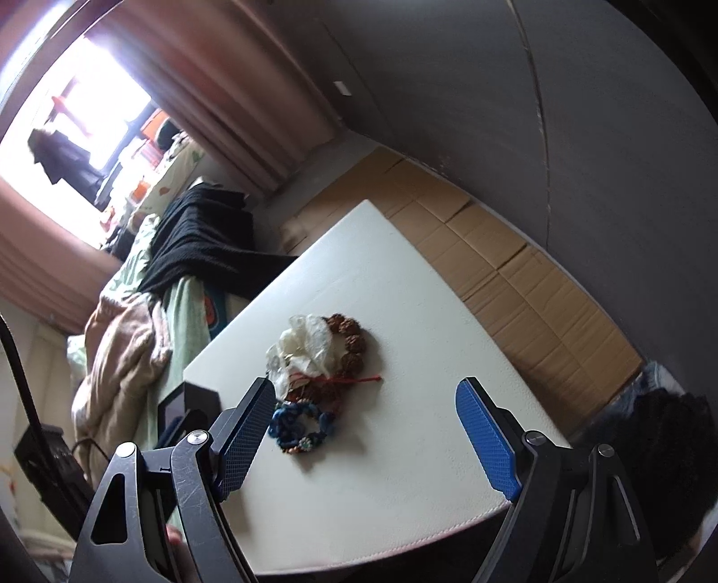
Looking through the camera, pixel 511,350 is about 56.2 centimeters away.
Of pixel 430,293 and pixel 186,284, the more distant from the viewpoint is pixel 186,284.
Pixel 251,332 sits 35.4 centimeters from the camera.
The estimated depth of pixel 234,316 from the camera is 73.4 centimeters.
Looking through the camera, pixel 556,255 is about 56.2 centimeters away.
